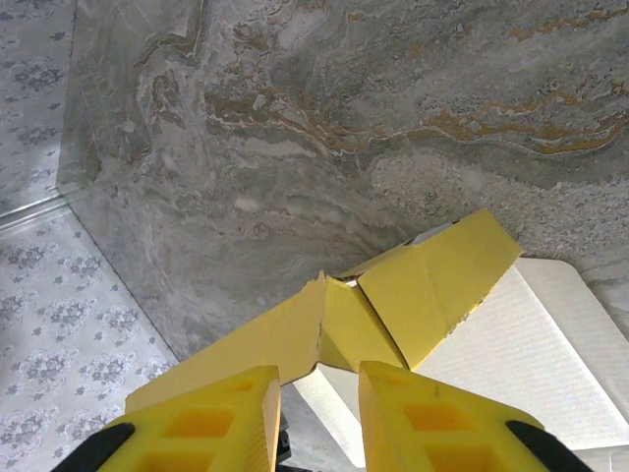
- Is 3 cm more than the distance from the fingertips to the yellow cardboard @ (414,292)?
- No.
